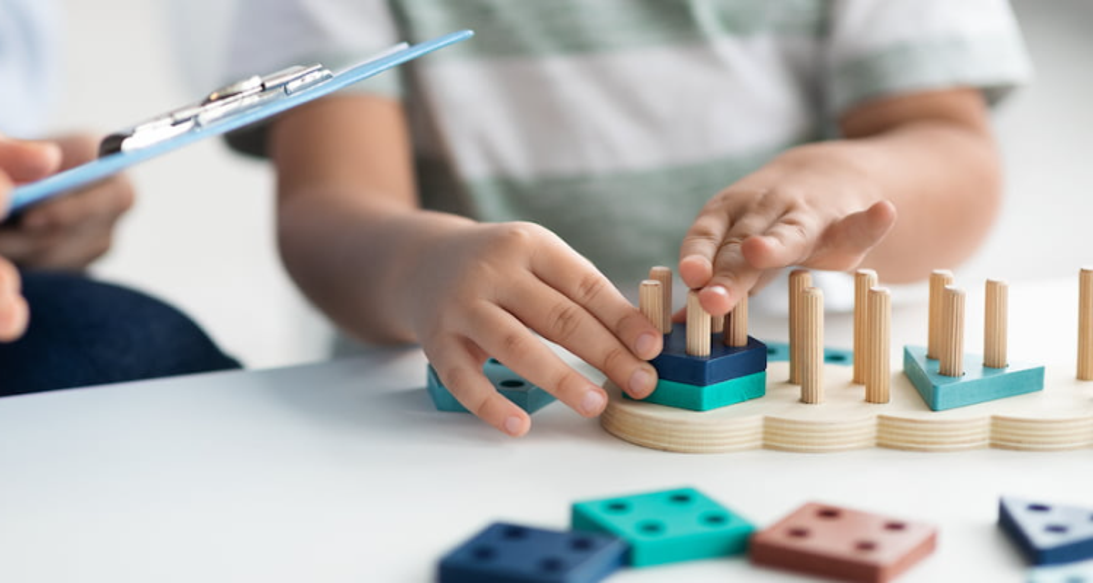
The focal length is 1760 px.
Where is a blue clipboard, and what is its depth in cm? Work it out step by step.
Pixel: (225, 118)
Endpoints: (10, 201), (469, 31)
Apparent size = √((469 - 10)² + (201 - 31)²) = 489 px
True size ≈ 21.1 cm
Depth = focal length × true size / apparent size = 1760 × 21.1 / 489 = 75.9 cm
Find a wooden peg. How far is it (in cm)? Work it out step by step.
Pixel: (862, 321)
Endpoints: (859, 382), (864, 270)
Apparent size = √((864 - 859)² + (382 - 270)²) = 112 px
True size ≈ 5.7 cm
Depth = focal length × true size / apparent size = 1760 × 5.7 / 112 = 89.6 cm
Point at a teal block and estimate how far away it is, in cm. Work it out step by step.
Pixel: (666, 525)
Endpoints: (573, 515), (751, 534)
Apparent size = √((751 - 573)² + (534 - 515)²) = 179 px
True size ≈ 7.4 cm
Depth = focal length × true size / apparent size = 1760 × 7.4 / 179 = 72.8 cm
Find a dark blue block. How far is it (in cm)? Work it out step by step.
Pixel: (710, 363)
Endpoints: (650, 360), (765, 360)
Apparent size = 765 - 650 = 115 px
True size ≈ 5.7 cm
Depth = focal length × true size / apparent size = 1760 × 5.7 / 115 = 87.2 cm
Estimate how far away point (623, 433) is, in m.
0.869
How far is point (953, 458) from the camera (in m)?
0.832
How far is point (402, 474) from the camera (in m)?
0.827
